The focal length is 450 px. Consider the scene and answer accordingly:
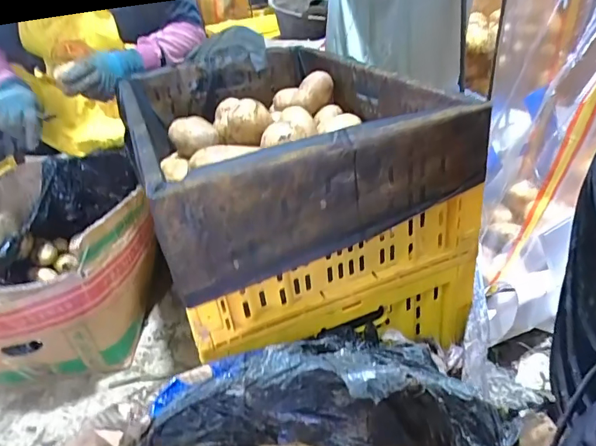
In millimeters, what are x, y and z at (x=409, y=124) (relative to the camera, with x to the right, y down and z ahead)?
(123, -109, 499)

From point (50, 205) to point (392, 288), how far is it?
34.06 inches

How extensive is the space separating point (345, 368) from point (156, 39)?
2.967 feet

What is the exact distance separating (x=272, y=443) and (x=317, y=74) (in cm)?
61.3

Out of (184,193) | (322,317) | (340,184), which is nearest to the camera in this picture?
(184,193)

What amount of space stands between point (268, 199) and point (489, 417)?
29.4 cm

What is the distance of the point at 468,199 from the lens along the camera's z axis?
0.588m

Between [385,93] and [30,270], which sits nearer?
[385,93]

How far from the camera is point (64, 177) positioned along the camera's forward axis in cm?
109.0

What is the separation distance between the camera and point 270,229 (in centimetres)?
49.8

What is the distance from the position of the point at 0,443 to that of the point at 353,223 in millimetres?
677

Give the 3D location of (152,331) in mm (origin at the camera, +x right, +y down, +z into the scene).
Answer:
(-292, 220, 914)

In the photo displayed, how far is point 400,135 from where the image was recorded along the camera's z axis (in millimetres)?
496

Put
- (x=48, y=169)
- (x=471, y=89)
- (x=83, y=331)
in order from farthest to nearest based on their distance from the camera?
(x=471, y=89) > (x=48, y=169) > (x=83, y=331)

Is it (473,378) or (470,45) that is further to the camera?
(470,45)

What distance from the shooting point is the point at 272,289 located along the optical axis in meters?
0.538

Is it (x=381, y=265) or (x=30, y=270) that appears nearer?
(x=381, y=265)

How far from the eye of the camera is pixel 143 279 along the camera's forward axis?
89.8 cm

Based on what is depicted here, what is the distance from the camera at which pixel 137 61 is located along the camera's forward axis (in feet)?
3.350

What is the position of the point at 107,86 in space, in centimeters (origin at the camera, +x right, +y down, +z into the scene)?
(-42.5, -30.4, 101.0)

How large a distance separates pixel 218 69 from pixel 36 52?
57.0 cm

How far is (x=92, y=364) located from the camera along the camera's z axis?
81.4 cm

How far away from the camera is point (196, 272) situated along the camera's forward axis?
478mm
